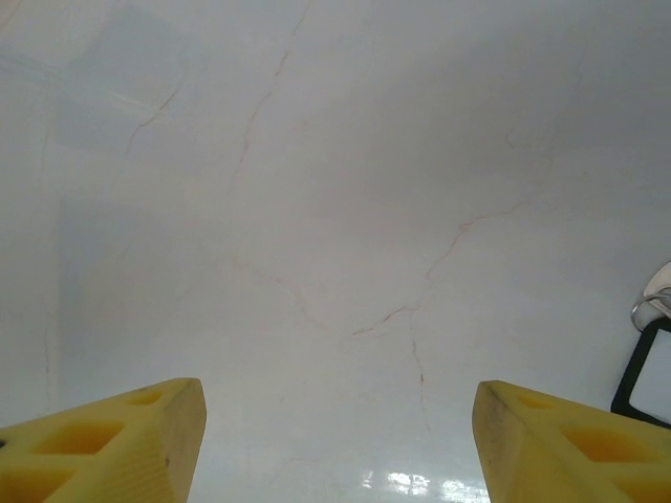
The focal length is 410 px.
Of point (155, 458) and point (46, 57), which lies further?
point (46, 57)

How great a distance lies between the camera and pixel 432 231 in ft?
0.66

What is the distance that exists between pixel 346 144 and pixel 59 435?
0.647ft

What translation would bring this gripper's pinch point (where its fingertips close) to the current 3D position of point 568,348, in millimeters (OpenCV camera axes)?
(93, 5, 70)

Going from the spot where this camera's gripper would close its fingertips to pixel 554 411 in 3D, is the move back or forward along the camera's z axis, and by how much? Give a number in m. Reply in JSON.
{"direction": "back", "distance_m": 0.019}

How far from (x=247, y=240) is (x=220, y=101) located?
110 millimetres

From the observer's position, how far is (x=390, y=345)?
21.1 cm

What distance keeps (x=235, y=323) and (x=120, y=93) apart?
0.27 meters

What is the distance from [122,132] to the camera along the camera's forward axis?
0.39m

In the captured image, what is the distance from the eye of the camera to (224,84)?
301 mm

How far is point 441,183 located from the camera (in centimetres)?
19.9

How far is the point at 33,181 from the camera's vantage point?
52.1cm

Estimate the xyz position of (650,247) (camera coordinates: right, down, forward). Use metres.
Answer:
(0.117, -0.001, 0.150)

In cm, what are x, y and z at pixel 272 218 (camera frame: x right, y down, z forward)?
(-3.9, -2.1, 26.6)

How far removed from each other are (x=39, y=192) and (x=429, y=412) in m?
0.54

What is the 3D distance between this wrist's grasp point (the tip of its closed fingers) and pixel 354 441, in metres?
0.14

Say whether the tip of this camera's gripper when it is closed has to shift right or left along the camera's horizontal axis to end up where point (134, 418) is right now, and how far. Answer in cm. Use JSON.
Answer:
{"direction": "left", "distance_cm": 3.6}

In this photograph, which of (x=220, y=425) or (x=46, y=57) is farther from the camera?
(x=46, y=57)

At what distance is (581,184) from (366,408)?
0.15m

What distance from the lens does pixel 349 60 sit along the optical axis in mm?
236

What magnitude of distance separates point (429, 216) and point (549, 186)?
0.06 meters

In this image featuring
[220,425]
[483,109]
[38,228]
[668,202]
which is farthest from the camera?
[38,228]

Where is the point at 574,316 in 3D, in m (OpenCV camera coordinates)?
(0.096, 0.026, 0.164)

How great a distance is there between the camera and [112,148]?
1.305 feet

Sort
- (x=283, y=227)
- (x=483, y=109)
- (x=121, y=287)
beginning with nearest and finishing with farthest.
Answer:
(x=483, y=109) < (x=283, y=227) < (x=121, y=287)

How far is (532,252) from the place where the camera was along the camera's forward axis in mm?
174

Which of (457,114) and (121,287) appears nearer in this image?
(457,114)
